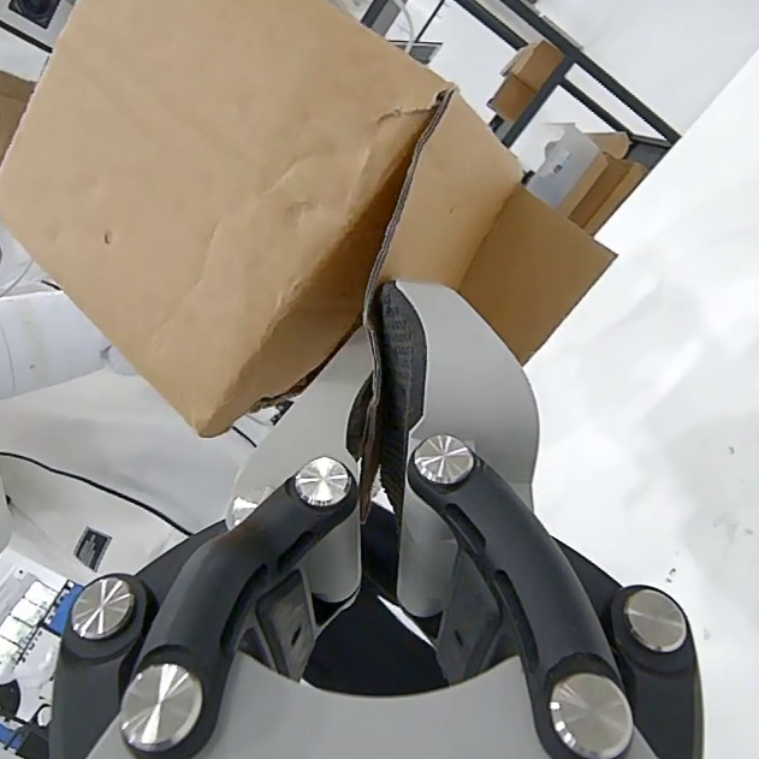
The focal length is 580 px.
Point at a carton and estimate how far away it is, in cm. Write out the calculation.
Position in the image: (223, 161)
Opposite edges: (113, 343), (403, 53)
Span in the image = √((403 - 113)² + (343 - 53)²) = 410 px
Actual span ≈ 8.3 cm
Distance = focal length × actual span / span in the image = 580 × 8.3 / 410 = 11.7 cm
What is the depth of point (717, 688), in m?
0.216
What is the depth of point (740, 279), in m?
0.337
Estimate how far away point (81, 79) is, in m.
0.121
